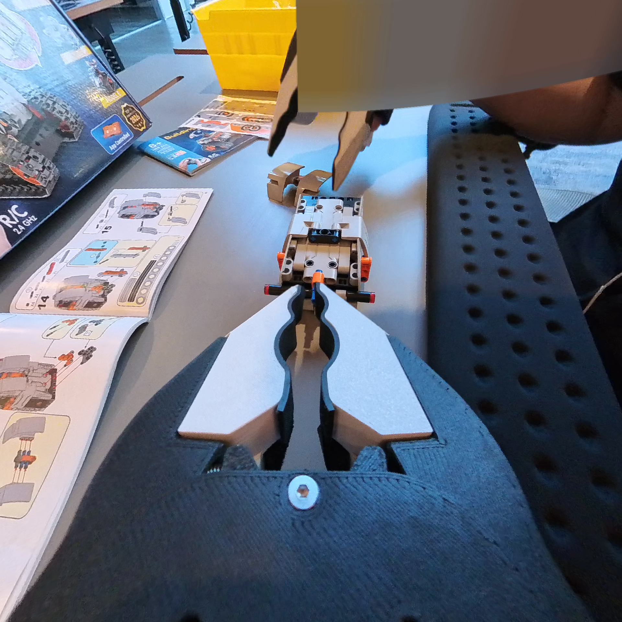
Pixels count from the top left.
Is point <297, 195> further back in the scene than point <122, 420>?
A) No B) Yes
B
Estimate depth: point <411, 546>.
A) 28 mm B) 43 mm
B
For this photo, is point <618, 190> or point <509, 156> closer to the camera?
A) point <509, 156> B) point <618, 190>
B
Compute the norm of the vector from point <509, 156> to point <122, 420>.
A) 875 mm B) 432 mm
B
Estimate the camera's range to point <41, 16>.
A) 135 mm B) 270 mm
B
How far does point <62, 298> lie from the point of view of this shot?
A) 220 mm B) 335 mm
A
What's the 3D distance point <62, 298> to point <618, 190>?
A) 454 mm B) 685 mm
A
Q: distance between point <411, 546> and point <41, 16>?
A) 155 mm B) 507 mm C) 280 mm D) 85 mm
B
